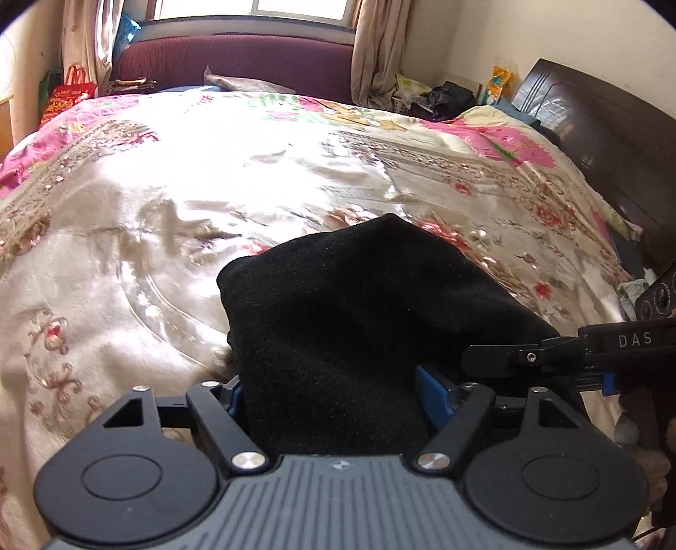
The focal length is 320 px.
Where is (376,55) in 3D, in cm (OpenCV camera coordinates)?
(24.9, -162.9, 170.0)

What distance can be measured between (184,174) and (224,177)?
0.200ft

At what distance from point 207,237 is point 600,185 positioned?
1358 mm

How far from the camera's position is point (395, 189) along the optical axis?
520 millimetres

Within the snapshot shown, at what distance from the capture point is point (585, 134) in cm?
90.8

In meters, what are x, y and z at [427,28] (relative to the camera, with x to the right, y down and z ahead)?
(0.641, -1.932, 1.624)

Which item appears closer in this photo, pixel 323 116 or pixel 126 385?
pixel 126 385

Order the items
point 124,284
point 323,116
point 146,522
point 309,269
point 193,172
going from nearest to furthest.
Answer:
1. point 146,522
2. point 309,269
3. point 124,284
4. point 193,172
5. point 323,116

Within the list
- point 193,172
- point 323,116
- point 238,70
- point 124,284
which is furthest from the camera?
point 238,70

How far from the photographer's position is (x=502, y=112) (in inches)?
45.06

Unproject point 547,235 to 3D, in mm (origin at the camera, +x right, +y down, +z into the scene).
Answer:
(486, -137, 614)

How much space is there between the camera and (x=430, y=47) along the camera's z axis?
68.61 inches

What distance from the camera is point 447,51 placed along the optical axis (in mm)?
1783

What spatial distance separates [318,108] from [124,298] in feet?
3.12

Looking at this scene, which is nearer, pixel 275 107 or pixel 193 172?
pixel 193 172

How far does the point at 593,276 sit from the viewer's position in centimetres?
52.4

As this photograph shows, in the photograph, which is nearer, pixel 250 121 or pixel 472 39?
pixel 250 121

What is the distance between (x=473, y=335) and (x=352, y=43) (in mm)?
2289

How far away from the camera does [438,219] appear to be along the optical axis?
0.48 m

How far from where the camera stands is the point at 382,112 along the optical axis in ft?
3.52

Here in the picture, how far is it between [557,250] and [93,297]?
0.79 m

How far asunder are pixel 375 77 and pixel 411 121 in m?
1.08

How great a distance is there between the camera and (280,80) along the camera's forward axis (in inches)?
65.33
